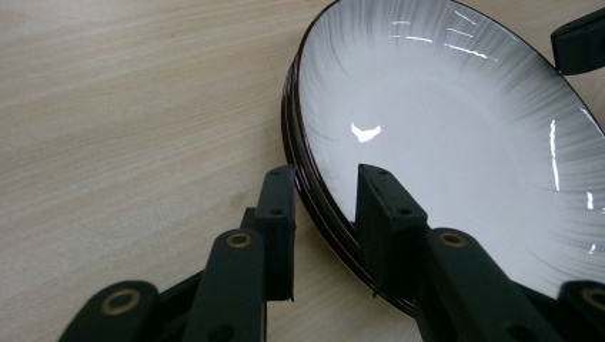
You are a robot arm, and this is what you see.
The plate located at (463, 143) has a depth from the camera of 8 inches.
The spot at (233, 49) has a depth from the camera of 7 inches.
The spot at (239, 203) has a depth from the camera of 6 inches.
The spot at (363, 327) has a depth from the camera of 5 inches.
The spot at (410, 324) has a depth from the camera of 6 inches.
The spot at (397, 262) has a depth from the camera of 3 inches.
